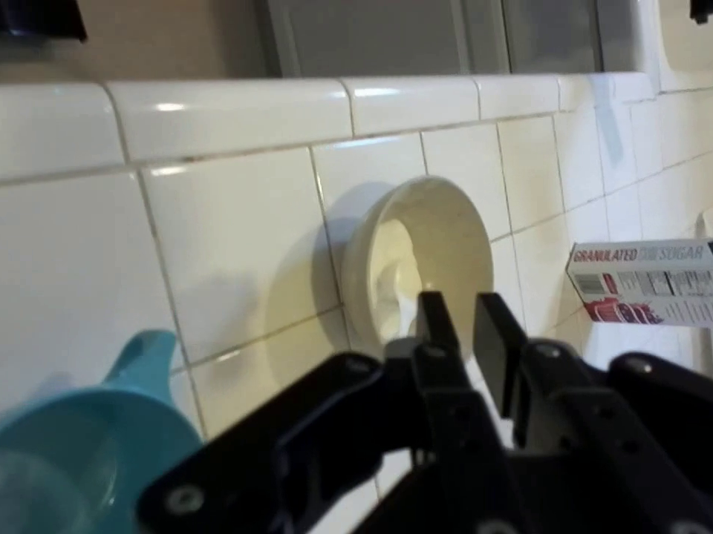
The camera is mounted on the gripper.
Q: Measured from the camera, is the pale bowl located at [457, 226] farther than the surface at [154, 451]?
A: Yes
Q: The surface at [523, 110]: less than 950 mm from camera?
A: Yes
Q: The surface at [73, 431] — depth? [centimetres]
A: 24.1 cm
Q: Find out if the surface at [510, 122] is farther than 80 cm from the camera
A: No
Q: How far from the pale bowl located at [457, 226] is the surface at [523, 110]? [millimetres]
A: 215 mm
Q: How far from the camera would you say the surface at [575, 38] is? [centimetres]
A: 80.6 cm
